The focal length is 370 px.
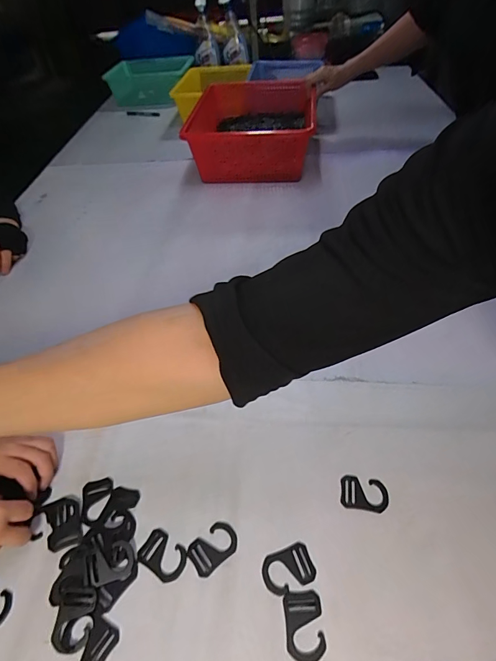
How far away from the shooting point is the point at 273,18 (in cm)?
155.4

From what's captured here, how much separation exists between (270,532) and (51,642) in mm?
223

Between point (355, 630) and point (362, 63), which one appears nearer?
point (355, 630)

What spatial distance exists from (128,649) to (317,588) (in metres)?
0.181

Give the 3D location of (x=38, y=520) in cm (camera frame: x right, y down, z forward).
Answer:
(-23.5, 21.3, 41.1)

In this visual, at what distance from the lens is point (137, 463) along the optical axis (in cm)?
44.4

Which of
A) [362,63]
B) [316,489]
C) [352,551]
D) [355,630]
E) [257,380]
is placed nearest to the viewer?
[257,380]

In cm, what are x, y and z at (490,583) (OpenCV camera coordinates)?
(23.0, 24.0, 34.9)

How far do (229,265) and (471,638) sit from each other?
2.131 feet

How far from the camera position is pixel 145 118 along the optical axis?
50.19 inches

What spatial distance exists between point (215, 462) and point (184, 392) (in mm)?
204

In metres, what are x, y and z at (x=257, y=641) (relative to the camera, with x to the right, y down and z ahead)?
(0.008, 0.280, 0.331)

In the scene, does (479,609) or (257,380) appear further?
(479,609)

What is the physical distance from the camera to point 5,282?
2.287 ft

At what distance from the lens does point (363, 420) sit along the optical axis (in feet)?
1.528

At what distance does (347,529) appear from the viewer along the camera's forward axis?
0.384 meters

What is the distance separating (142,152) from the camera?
107.7cm

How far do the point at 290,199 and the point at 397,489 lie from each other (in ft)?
2.108

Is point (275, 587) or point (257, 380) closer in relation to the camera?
point (257, 380)

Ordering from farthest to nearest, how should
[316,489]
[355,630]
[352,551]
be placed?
[316,489], [352,551], [355,630]

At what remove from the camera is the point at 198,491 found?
0.421 meters

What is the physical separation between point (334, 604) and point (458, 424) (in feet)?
0.832

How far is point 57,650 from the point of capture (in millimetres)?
333
